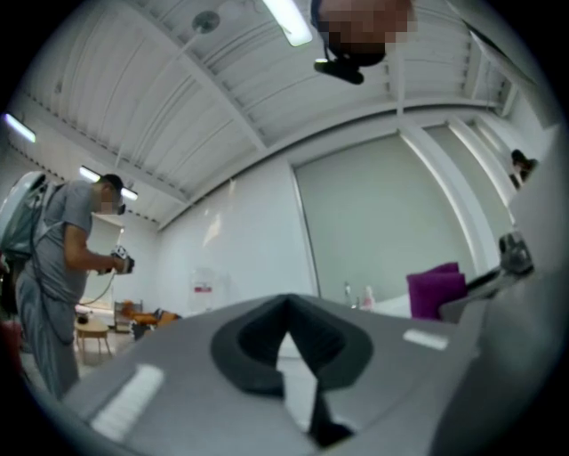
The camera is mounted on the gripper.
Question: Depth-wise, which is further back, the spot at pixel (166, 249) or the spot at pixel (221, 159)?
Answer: spot at pixel (166, 249)

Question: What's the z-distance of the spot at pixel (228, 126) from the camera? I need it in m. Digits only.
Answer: 1.40

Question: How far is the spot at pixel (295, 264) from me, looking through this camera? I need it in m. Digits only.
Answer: 1.15

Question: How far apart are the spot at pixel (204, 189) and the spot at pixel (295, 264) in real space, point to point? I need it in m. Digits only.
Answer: 2.08

